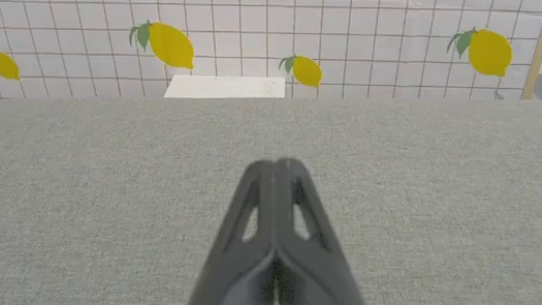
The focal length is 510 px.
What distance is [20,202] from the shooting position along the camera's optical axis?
1.064 ft

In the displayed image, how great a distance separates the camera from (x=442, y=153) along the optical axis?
36.7 cm

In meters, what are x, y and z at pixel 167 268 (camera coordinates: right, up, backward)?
(-0.056, -0.062, -0.273)

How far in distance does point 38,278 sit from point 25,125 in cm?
19.1

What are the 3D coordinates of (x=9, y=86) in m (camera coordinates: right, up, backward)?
(-0.537, 0.137, -1.012)

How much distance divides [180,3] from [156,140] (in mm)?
586

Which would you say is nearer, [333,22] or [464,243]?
[464,243]

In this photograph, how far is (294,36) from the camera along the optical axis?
0.93 meters

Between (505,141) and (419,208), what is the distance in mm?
122

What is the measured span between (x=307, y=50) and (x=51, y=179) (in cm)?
67.9

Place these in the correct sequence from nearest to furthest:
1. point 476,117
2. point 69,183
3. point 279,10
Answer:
point 69,183 < point 476,117 < point 279,10

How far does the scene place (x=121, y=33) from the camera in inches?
37.03

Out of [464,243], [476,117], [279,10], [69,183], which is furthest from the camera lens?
[279,10]

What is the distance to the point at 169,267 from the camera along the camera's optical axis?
27.4 centimetres

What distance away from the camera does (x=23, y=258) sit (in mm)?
281

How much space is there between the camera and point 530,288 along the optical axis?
0.853ft

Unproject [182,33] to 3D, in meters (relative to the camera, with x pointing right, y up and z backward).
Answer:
(-0.167, 0.225, -0.937)

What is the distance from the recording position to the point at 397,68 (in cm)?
96.4

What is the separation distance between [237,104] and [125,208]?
0.529 ft

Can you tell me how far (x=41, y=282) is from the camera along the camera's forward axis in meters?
0.27

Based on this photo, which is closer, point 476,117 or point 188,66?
point 476,117

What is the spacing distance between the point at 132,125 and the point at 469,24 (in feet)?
2.36
